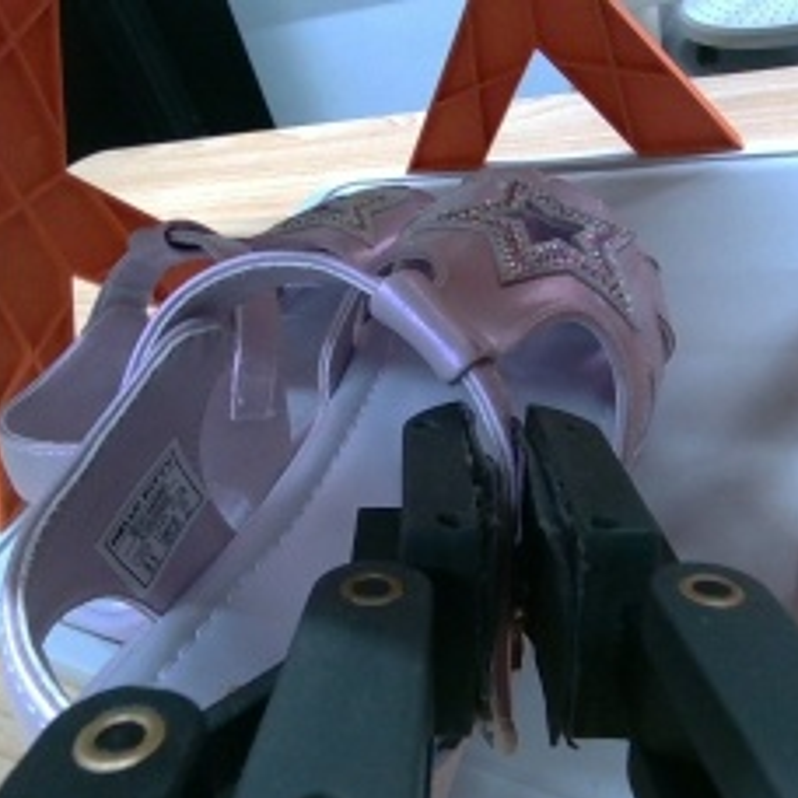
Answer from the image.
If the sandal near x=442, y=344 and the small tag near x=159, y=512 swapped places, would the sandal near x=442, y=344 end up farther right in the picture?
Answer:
no
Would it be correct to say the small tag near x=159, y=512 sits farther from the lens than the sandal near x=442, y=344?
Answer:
yes
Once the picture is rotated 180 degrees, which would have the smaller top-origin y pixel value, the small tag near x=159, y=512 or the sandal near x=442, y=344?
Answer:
the small tag
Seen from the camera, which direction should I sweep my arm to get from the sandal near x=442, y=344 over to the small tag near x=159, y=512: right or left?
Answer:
left
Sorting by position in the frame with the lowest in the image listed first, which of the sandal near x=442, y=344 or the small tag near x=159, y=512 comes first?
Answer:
the small tag
